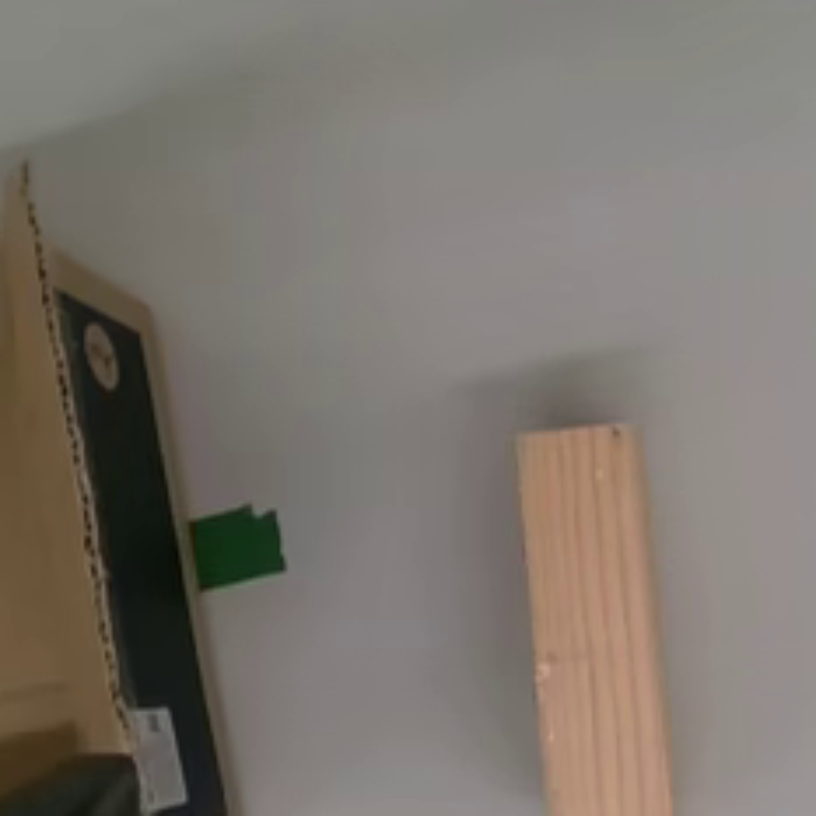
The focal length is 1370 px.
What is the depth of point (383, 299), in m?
0.479
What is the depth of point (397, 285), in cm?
47.9
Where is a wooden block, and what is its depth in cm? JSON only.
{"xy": [583, 502], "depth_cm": 40.6}
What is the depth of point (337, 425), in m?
0.481
